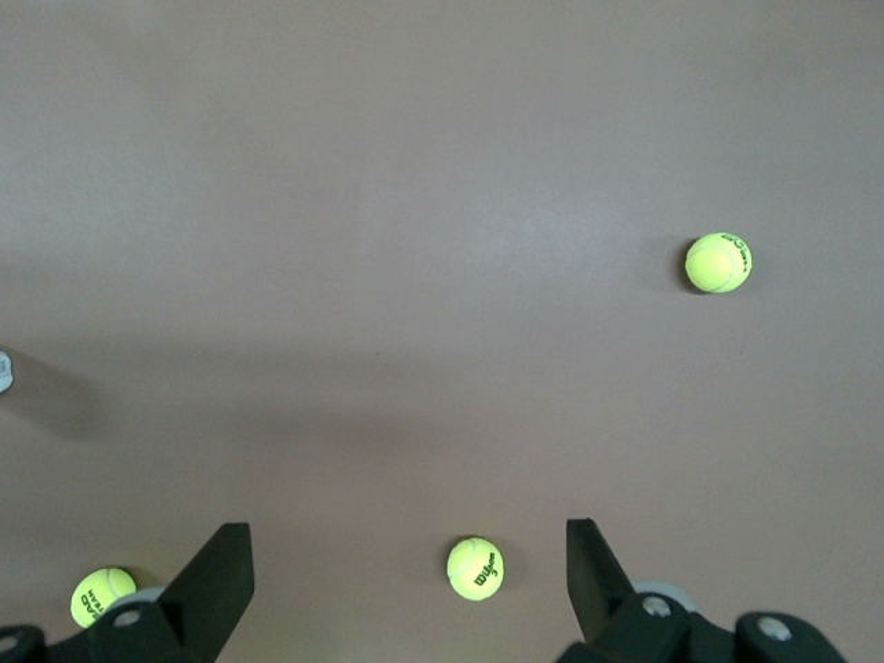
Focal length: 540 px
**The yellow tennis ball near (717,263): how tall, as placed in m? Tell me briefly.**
Its top is 0.060 m up.

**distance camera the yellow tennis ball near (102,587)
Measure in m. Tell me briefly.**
That's 0.642 m.

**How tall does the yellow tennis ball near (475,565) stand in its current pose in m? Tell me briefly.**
It's 0.057 m tall.

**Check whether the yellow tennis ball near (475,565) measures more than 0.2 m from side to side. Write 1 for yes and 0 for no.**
0

